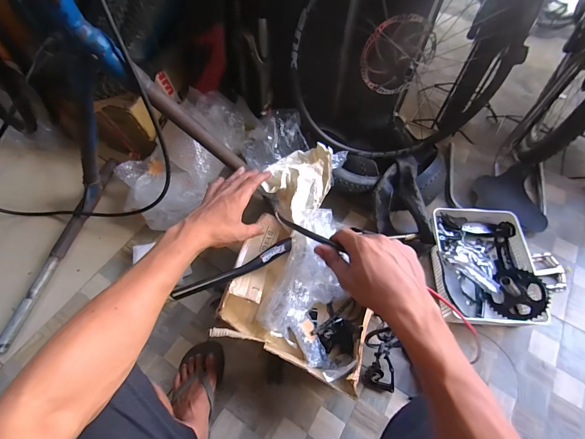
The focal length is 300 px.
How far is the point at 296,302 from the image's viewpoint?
0.72 m

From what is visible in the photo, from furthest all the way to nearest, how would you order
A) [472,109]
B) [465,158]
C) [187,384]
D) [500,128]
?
[500,128] → [465,158] → [472,109] → [187,384]

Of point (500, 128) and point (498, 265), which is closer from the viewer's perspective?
point (498, 265)

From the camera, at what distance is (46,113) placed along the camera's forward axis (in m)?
1.04

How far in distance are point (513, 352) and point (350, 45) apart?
934 mm

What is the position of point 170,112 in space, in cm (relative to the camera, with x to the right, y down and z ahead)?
(-25.4, -22.3, 62.6)

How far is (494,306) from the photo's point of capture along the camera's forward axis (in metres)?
0.84

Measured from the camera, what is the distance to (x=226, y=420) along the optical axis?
71.6cm

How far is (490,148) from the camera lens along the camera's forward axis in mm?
1136

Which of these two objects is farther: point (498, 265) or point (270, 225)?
point (498, 265)

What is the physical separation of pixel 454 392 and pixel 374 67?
785 millimetres

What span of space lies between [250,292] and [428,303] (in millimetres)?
442

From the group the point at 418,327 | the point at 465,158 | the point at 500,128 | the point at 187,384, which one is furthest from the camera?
the point at 500,128

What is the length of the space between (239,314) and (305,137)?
521 millimetres

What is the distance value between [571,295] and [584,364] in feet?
0.62

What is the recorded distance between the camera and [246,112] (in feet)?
3.49

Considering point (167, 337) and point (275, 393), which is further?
point (167, 337)

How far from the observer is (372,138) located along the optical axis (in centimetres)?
102.2

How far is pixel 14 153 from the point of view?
43.44 inches

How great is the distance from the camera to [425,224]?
889mm

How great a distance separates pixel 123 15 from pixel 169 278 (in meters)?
0.67

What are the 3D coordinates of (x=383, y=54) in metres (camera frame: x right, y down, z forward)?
(0.240, -0.436, 0.789)

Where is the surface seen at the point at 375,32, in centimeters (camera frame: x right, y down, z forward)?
(20.9, -47.3, 75.8)
